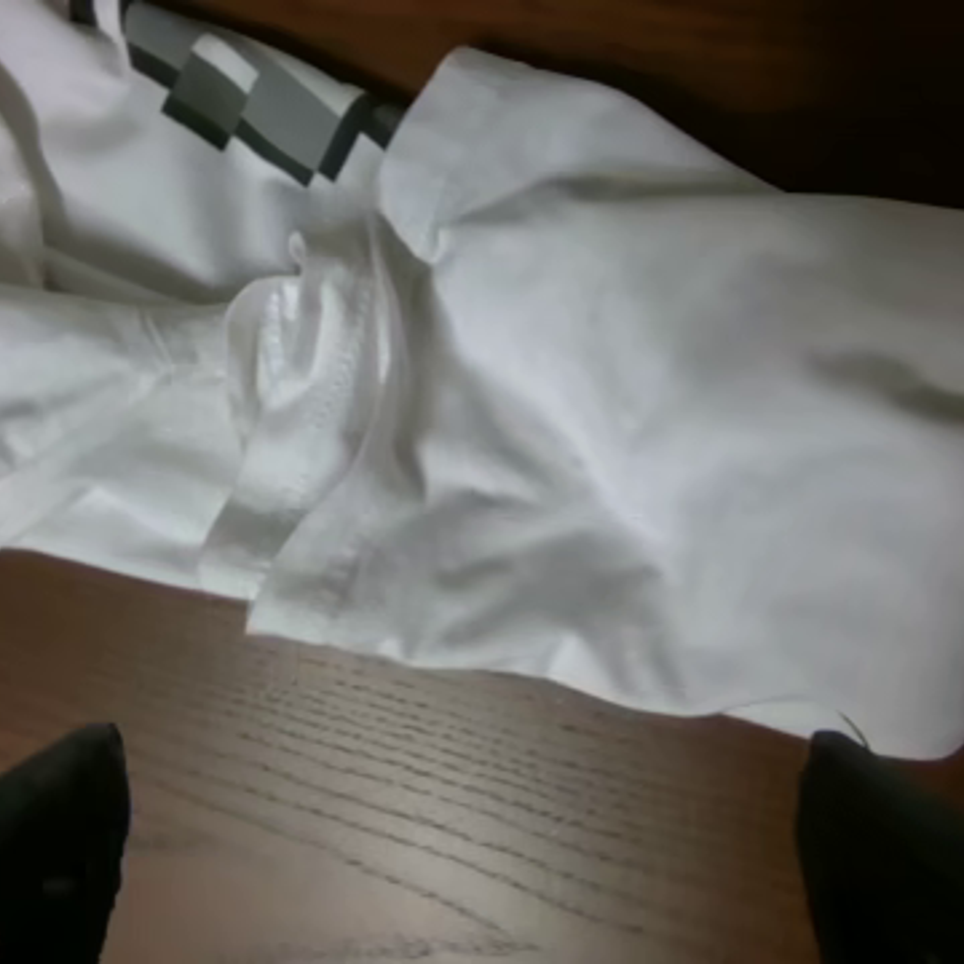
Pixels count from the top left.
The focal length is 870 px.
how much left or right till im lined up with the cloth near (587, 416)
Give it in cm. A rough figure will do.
right: 3 centimeters
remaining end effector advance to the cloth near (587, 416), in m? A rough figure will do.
0.13 meters
